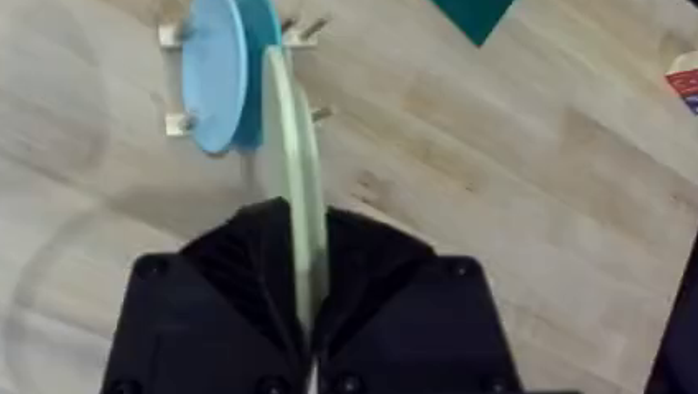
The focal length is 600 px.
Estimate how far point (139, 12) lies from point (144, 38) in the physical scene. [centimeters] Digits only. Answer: 2.0
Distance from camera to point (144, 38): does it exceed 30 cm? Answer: Yep
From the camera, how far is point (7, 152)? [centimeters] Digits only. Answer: 40.9
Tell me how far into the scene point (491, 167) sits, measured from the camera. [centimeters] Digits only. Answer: 57.2
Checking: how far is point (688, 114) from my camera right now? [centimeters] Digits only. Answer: 67.1
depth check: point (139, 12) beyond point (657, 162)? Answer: Nope
